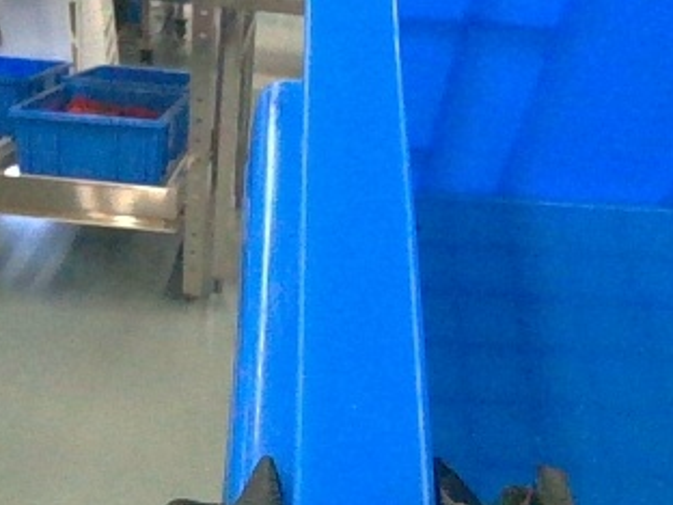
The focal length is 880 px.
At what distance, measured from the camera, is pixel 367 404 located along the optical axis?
9.7 centimetres

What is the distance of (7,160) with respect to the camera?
6.877 ft

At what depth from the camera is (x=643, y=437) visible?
27.9 cm

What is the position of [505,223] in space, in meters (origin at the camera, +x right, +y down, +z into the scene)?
(0.061, -0.010, 0.322)

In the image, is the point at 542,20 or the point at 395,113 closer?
the point at 395,113

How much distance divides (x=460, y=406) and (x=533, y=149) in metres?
0.10

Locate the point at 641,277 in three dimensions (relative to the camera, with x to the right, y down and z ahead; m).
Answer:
(0.107, 0.009, 0.315)

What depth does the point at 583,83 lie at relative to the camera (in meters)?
0.28

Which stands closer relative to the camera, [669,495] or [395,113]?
[395,113]

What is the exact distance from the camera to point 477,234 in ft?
1.04

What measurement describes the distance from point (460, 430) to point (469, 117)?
0.339 feet

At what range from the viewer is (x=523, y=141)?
30.7cm

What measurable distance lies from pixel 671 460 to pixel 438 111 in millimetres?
134

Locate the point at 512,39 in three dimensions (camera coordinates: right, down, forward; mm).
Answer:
(52, -63, 267)

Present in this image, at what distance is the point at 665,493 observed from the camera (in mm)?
268

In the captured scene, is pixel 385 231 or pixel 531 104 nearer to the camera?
pixel 385 231

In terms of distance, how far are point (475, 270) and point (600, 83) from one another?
73 mm

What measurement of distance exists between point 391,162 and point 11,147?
2.27 meters

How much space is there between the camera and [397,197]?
0.381 feet

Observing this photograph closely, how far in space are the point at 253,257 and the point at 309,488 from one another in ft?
0.16

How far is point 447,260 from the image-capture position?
1.013ft
